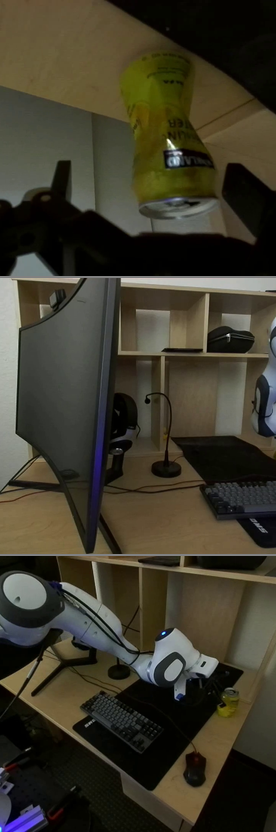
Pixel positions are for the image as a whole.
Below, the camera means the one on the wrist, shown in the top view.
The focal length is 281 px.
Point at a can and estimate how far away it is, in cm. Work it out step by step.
Pixel: (168, 115)
Edges: (147, 55), (183, 217)
Size in the image = √((183 - 147)² + (217 - 55)²) = 166 px
True size ≈ 12.3 cm
Depth = focal length × true size / size in the image = 281 × 12.3 / 166 = 20.8 cm
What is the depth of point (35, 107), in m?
0.60
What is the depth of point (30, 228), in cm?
11.1
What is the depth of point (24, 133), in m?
0.58
